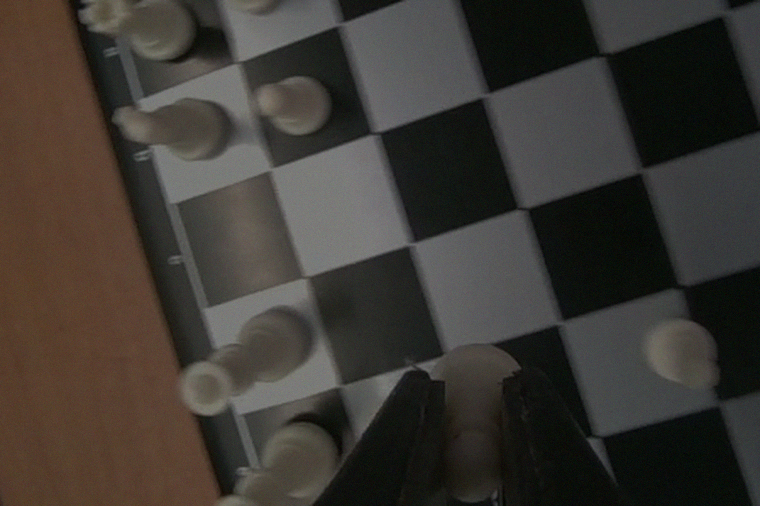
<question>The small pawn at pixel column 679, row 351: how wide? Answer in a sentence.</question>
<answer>The small pawn at pixel column 679, row 351 is approximately 1.8 cm in width.</answer>
